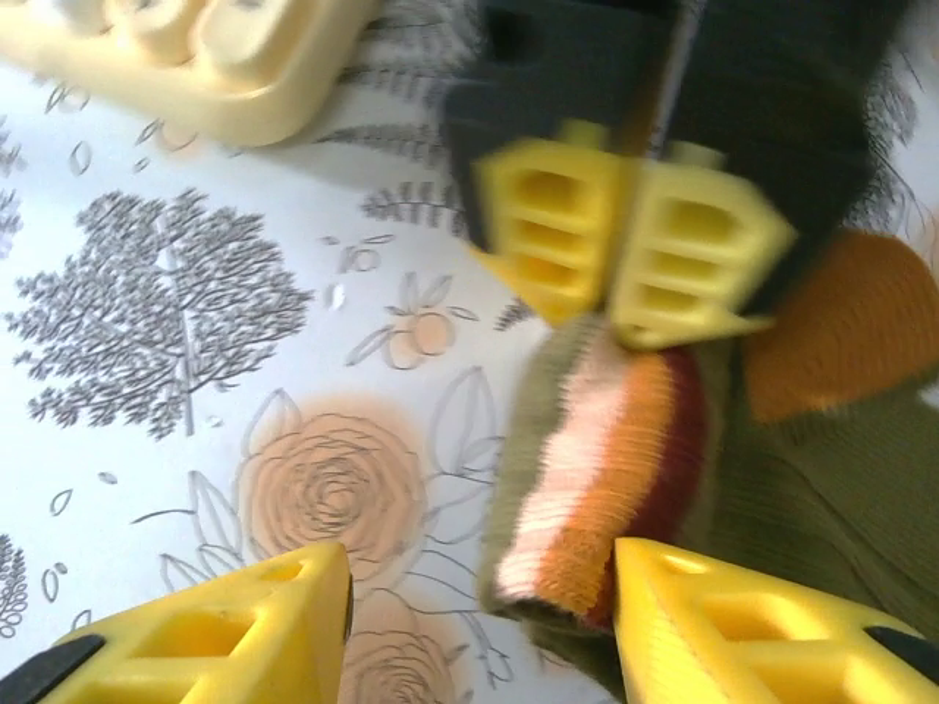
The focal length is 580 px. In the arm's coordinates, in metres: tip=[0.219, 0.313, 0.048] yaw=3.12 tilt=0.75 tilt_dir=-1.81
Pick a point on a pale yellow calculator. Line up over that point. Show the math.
Pale yellow calculator: pixel (239, 72)
Spot straight below the gripper: (481, 569)
Offset right in the picture: about -0.049 m
Offset up in the picture: about 0.102 m
Picture right, in the arm's axes = (cos(yaw), sin(yaw)) = (cos(3.12), sin(3.12)) = (-1.000, 0.022)
Picture up, in the arm's axes = (-sin(yaw), cos(yaw)) = (-0.022, -1.000)
Move = offset right * picture right + offset up * picture up = -0.049 * (-1.000, 0.022) + 0.102 * (-0.022, -1.000) = (0.047, -0.103) m
Goal = tip + move = (0.219, 0.313) + (0.047, -0.103) = (0.266, 0.210) m
Distance to move = sqrt(0.047^2 + (-0.103)^2) = 0.113 m
Lined up already (within 0.02 m)? 0.113 >= 0.02, so no
